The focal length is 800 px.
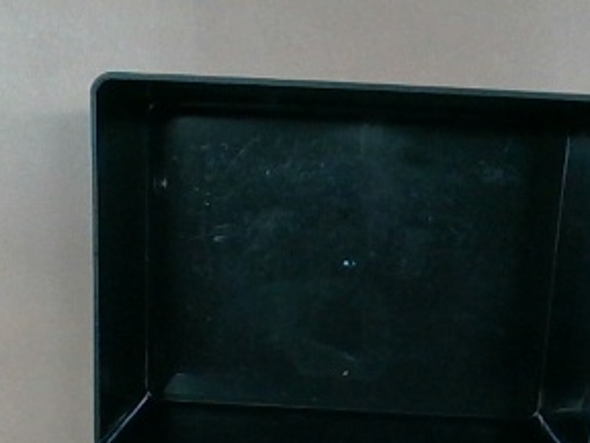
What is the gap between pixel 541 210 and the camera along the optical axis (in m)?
0.564

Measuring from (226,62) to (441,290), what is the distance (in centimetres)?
22.0

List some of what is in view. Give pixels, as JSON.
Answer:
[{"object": "black box", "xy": [355, 95]}]

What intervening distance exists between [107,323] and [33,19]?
0.224m

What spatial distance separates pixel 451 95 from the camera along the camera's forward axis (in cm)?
48.1

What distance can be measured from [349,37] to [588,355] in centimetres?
26.7

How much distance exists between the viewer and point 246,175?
572 mm

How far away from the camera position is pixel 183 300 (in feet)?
1.905

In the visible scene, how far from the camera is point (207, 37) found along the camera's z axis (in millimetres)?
569

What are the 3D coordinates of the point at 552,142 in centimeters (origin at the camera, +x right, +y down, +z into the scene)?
(18.0, -5.4, 56.1)

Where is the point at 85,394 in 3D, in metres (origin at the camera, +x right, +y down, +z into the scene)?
(-0.158, 0.131, 0.591)

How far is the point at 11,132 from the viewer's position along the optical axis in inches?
22.84

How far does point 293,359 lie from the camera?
58.0cm

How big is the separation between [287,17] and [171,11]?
0.080 m

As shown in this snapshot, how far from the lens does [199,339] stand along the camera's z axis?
58.2 centimetres
